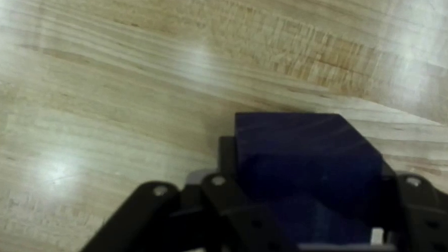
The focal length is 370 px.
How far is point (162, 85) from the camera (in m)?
0.185
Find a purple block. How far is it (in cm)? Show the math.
Position in the image: (306, 150)
Opposite edges: (237, 176), (384, 180)
Size in the image = √((384 - 237)² + (180 - 176)²) = 147 px
Real size ≈ 5.4 cm
Distance from the camera = focal length · real size / size in the image = 370 · 5.4 / 147 = 13.6 cm
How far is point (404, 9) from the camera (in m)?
0.172
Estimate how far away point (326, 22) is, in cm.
17.5
